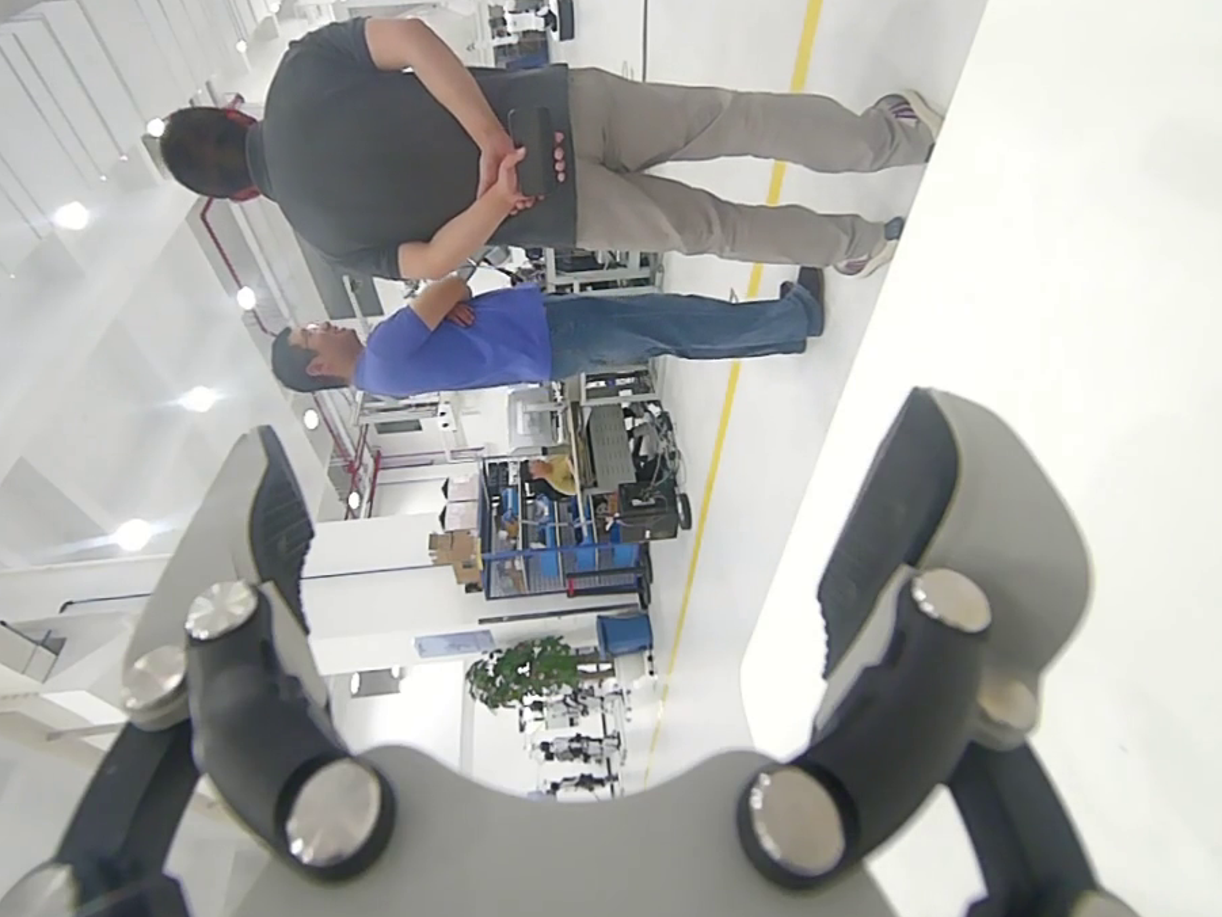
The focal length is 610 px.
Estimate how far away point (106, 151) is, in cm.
307.4
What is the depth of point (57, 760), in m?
4.629
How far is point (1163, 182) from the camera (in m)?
0.261
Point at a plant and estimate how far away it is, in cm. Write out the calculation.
Position in the image: (540, 665)
Edge pixels: (468, 689), (576, 654)
Size in the image = √((576 - 468)² + (689 - 654)²) = 114 px
Real size ≈ 113.6 cm
Depth = focal length · real size / size in the image = 610 · 113.6 / 114 = 607.9 cm
